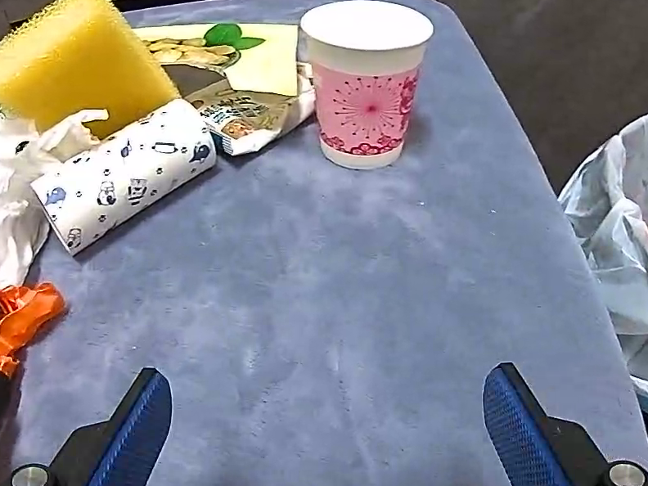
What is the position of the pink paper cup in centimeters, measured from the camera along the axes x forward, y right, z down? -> [23.3, 1.7, -9.8]
